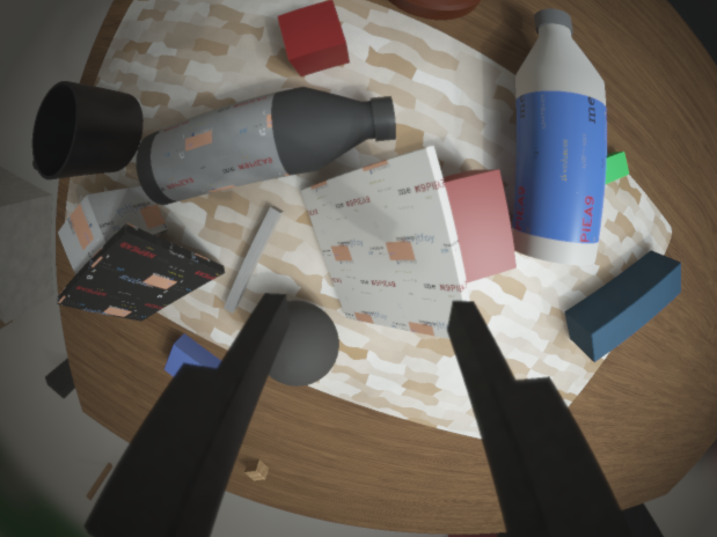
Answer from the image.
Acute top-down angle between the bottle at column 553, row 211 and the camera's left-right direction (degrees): 89
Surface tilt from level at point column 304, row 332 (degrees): 50
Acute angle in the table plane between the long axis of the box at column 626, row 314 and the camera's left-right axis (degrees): 30
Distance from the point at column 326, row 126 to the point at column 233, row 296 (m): 0.158
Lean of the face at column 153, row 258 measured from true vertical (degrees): 35
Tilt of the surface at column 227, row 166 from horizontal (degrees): 34
